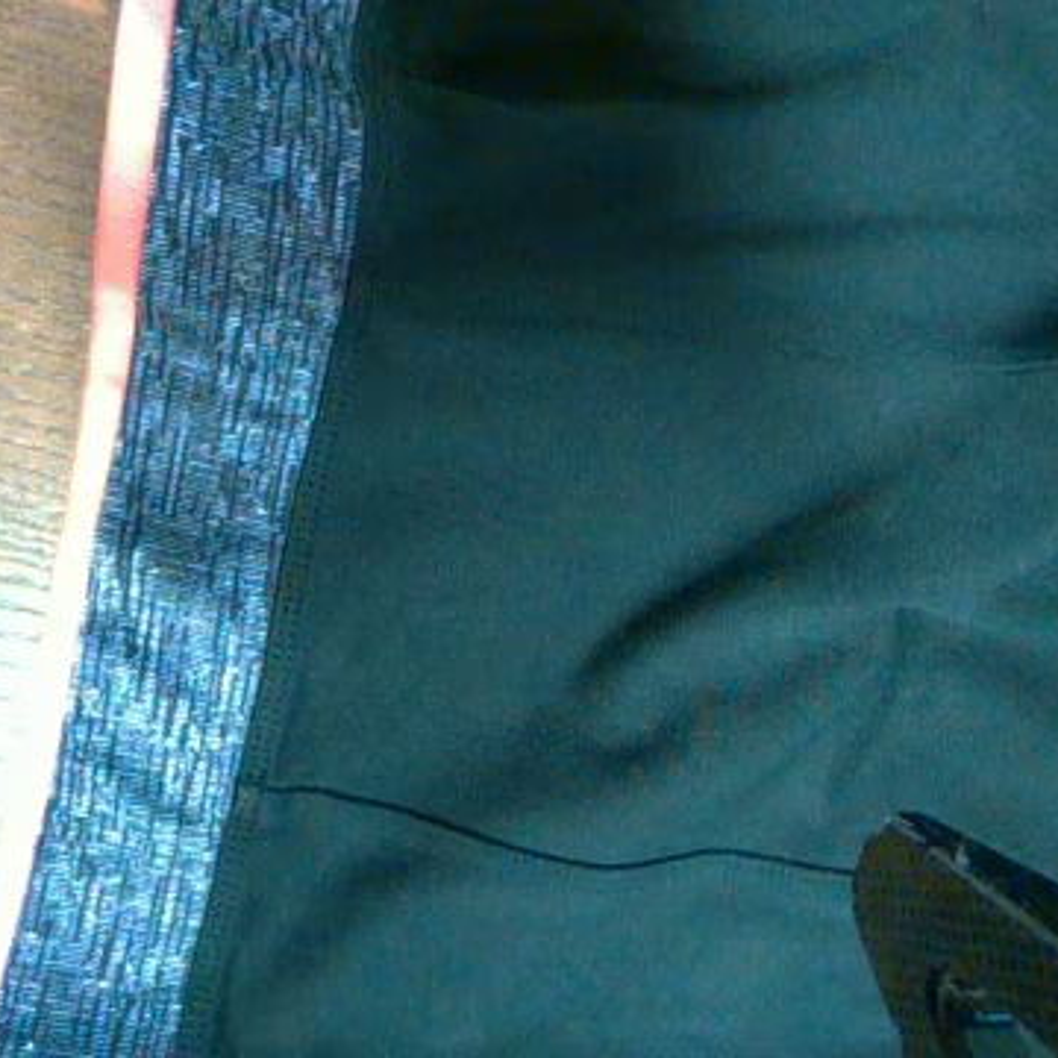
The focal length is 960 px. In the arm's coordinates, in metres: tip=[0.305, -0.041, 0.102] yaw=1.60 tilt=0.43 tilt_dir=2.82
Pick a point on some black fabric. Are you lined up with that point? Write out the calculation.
Black fabric: pixel (824, 489)
Spot straight below the gripper: (332, 659)
Gap right in the image ≈ 0.112 m
Gap up in the image ≈ 0.038 m
Image right, in the arm's axes = (cos(yaw), sin(yaw)) = (cos(1.60), sin(1.60)) = (-0.029, 1.000)
Image up, in the arm's axes = (-sin(yaw), cos(yaw)) = (-1.000, -0.029)
Move = gap right × image right + gap up × image up = 0.112 × (-0.029, 1.000) + 0.038 × (-1.000, -0.029) = (-0.041, 0.111) m
New position = tip + move = (0.305, -0.041) + (-0.041, 0.111) = (0.264, 0.070) m
Distance to move = √((-0.041)² + 0.111²) = 0.118 m
Lined up (within 0.02 m)? 0.118 ≥ 0.02, so no
